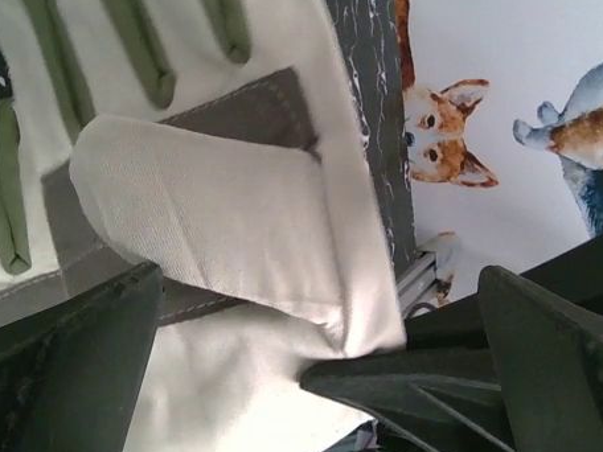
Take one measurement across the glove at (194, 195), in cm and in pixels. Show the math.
Real size ~ 8.4 cm
Edge pixels: (92, 225), (360, 148)
Size in pixels = sqrt((360 - 92)**2 + (225 - 148)**2) = 279 px
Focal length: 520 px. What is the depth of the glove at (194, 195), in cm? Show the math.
Distance = focal length * real size / size in pixels = 520 * 8.4 / 279 = 15.7 cm
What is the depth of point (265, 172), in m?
0.160
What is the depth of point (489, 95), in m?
0.674
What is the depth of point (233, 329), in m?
0.171
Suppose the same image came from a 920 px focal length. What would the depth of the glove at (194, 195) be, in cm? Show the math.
Distance = focal length * real size / size in pixels = 920 * 8.4 / 279 = 27.7 cm
